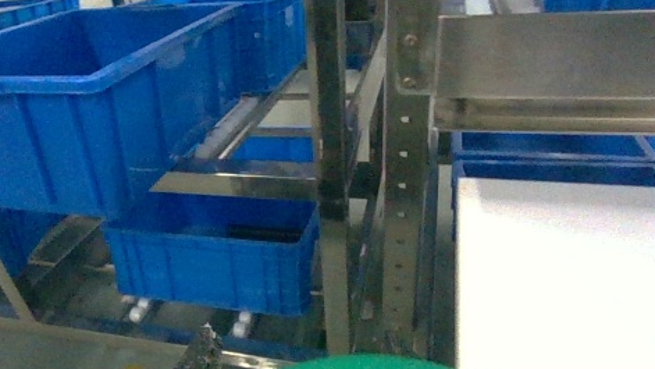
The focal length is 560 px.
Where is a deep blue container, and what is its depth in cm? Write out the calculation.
Pixel: (203, 251)
Opposite edges: (110, 246), (312, 259)
Apparent size = sqrt((312 - 110)^2 + (259 - 246)^2) = 202 px
Real size: about 40.8 cm
Depth = focal length * real size / apparent size = 560 * 40.8 / 202 = 113.1 cm
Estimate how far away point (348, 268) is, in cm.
83.0
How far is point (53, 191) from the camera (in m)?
0.66
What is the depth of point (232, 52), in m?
0.94
